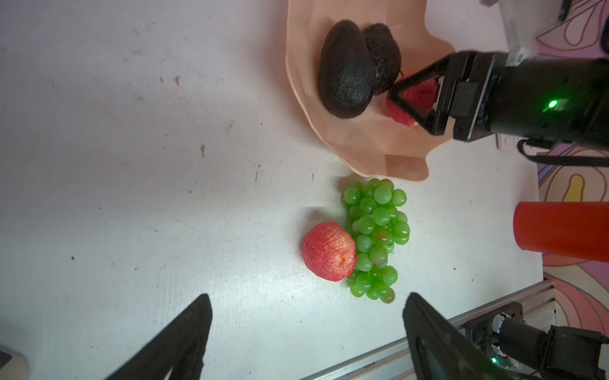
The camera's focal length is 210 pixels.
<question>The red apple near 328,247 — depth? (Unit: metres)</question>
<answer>0.211 m</answer>
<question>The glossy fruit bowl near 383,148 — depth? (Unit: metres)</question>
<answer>0.283 m</answer>
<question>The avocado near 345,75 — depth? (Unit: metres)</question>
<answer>0.219 m</answer>
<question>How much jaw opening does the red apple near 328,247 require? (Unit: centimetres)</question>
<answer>5.7 cm</answer>
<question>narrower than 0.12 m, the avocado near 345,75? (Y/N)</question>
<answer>Y</answer>
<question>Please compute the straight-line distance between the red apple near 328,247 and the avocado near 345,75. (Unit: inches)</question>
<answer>6.5 in</answer>
